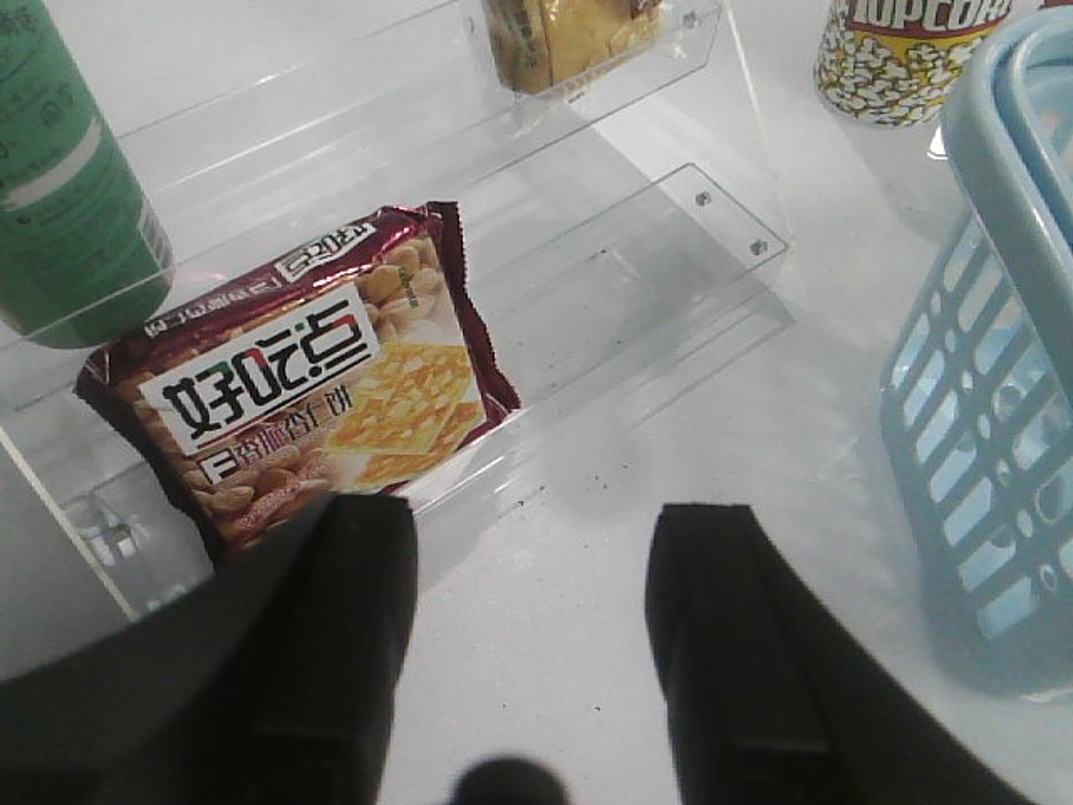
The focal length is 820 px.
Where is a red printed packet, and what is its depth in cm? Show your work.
Location: (337, 369)
Edge pixels: (152, 464), (472, 306)
Size in the image = sqrt((472 - 152)^2 + (464 - 306)^2) = 357 px
True size ≈ 13.4 cm
Depth = focal length * true size / size in the image = 820 * 13.4 / 357 = 30.8 cm
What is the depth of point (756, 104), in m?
0.539
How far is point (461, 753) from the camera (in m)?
0.329
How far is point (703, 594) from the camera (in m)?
0.093
